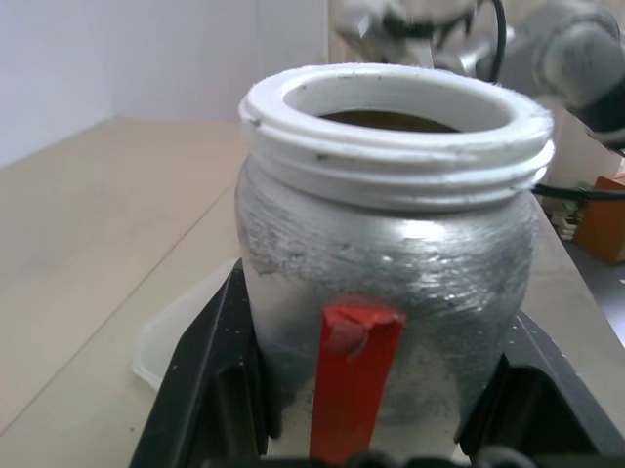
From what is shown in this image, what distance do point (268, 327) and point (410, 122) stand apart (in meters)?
0.043

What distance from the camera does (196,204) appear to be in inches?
18.42

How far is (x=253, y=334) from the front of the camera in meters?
0.063

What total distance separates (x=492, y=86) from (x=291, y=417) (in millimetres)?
64

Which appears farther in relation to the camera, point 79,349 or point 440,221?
point 79,349

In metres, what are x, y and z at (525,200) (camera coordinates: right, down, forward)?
(0.032, -0.005, 0.057)

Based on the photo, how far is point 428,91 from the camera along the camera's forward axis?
64 mm

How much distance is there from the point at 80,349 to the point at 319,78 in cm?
30.1

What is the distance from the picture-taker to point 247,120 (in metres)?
0.054

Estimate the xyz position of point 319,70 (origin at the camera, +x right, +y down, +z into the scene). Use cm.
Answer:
(0.1, -2.8, 6.4)

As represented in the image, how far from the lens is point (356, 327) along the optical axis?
0.053 metres

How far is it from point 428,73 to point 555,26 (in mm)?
265

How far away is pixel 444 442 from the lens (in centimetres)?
6.6

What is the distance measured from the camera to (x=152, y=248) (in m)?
0.395

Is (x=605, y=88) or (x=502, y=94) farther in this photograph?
(x=605, y=88)

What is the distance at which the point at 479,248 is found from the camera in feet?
0.177

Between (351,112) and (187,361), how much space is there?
0.162ft

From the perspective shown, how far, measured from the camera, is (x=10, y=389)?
0.848ft

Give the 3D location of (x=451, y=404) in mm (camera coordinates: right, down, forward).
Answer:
(22, 27, 60)

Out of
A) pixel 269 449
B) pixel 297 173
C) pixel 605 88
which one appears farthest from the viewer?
pixel 605 88

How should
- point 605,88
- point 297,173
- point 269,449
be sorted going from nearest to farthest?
1. point 297,173
2. point 269,449
3. point 605,88

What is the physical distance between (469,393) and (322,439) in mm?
25
